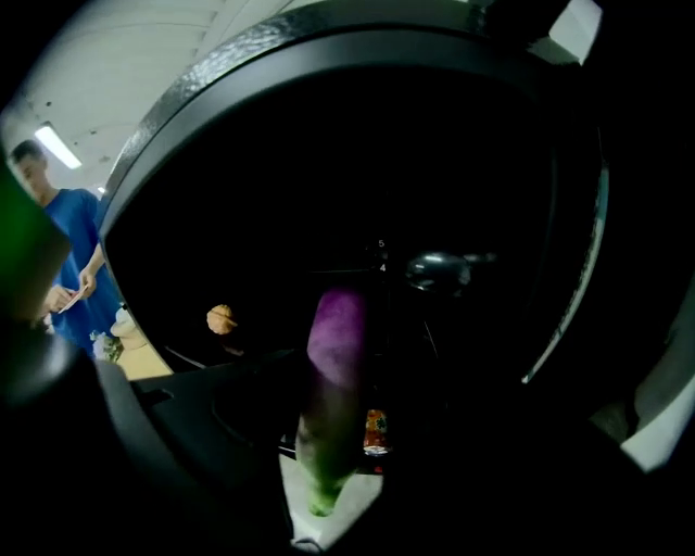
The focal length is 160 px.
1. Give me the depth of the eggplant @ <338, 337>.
10.4 cm
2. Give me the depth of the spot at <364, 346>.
9.8 cm
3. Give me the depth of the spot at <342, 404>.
6.7 cm
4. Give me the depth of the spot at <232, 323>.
14.8 cm
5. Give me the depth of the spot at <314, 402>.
8.2 cm
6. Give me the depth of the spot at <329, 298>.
12.1 cm
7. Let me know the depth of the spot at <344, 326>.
10.9 cm
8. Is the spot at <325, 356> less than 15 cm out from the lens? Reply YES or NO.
YES
